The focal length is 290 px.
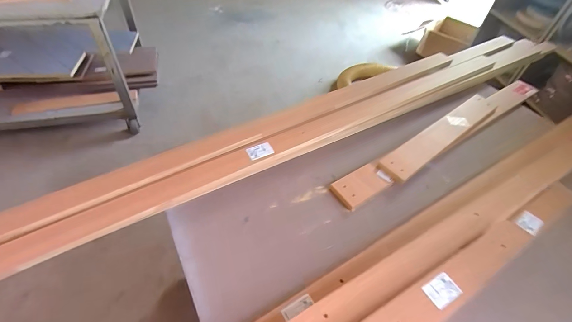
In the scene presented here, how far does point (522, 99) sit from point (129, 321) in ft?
5.505

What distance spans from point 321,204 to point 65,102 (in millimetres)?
1564

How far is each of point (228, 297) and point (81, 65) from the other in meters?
1.563

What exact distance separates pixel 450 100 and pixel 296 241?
2.638 ft

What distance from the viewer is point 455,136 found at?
2.759 feet

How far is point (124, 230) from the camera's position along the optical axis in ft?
4.580

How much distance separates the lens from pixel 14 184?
162.4cm

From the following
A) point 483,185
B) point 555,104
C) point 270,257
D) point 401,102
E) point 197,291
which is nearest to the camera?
point 197,291

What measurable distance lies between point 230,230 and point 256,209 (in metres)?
0.079

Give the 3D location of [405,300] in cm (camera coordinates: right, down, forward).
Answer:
(20.5, 23.9, 49.8)

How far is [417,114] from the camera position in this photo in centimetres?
97.6

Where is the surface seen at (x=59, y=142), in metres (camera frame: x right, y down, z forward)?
(-1.292, -0.105, 1.664)

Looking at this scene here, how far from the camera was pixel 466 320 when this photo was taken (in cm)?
54.0

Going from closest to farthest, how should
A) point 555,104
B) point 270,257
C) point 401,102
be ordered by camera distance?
point 270,257 → point 401,102 → point 555,104

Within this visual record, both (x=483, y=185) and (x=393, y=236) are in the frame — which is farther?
(x=483, y=185)

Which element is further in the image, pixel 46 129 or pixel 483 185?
pixel 46 129

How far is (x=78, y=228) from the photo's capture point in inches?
21.46

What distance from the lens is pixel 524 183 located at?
70.6 centimetres

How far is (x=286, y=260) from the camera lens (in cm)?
61.4

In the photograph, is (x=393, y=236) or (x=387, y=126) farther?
(x=387, y=126)

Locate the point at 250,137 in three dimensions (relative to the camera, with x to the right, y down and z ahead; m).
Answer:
(-0.090, -0.060, 0.737)

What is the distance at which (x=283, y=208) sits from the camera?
69.2 centimetres

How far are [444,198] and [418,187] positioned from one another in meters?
0.064
